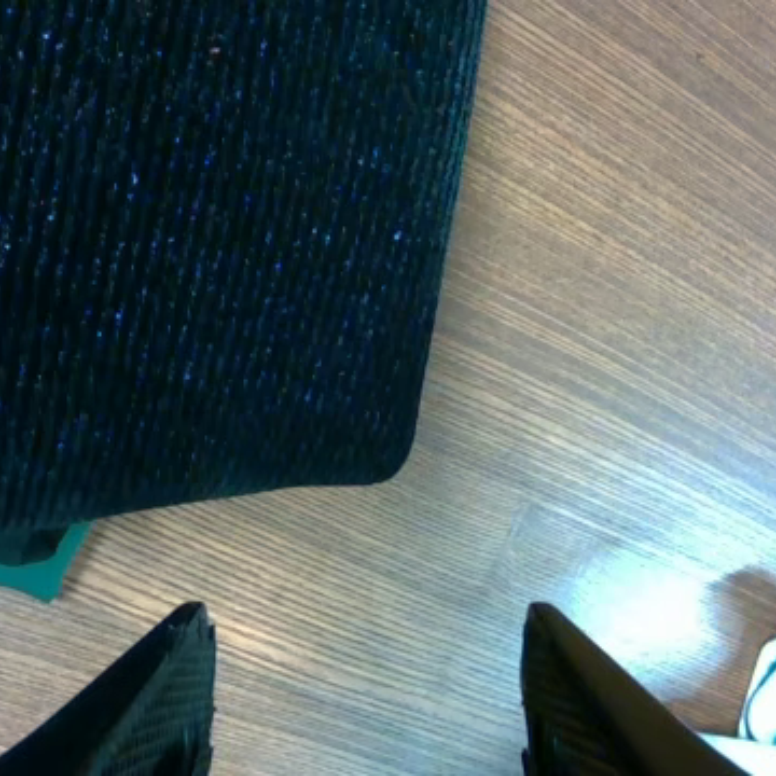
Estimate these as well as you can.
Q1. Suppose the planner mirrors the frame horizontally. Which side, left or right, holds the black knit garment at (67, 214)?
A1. Right

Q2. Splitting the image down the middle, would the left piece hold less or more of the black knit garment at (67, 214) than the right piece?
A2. More

